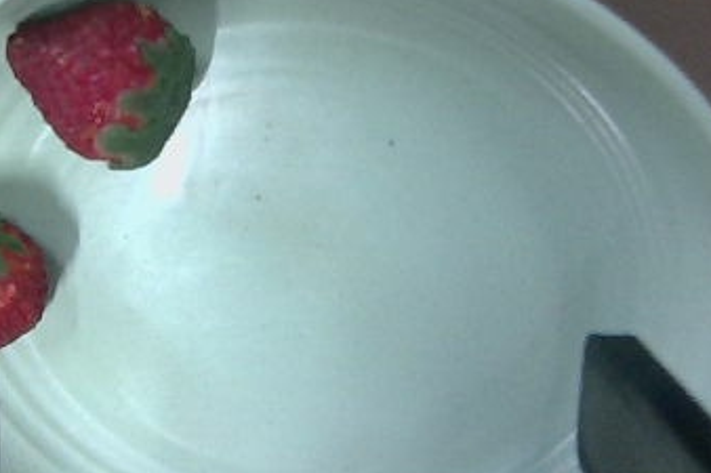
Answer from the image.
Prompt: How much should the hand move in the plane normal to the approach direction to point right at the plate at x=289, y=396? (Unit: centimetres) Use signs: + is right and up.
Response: 0.5, -4.4

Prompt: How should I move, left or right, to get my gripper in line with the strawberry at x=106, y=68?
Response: left

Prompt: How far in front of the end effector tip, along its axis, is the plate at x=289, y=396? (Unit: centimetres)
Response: 7.1

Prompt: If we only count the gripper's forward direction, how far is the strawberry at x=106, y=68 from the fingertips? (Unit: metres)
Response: 0.027

